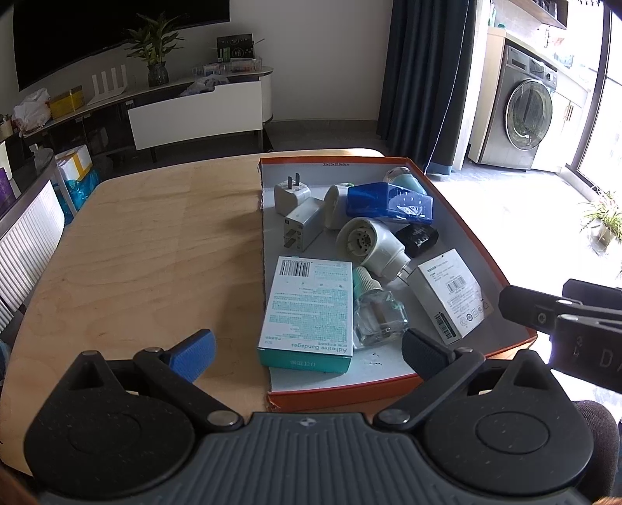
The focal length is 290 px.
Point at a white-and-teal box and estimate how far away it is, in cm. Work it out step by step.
Position in the image: (307, 321)
Opposite edges: (266, 310), (352, 318)
Apparent size = √((352 − 266)² + (318 − 310)²) = 86 px
Actual size ≈ 6.9 cm
Distance = focal length × actual size ÷ apparent size = 290 × 6.9 ÷ 86 = 23.3 cm
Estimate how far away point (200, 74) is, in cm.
105.9
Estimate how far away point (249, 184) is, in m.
0.410
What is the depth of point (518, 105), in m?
1.189
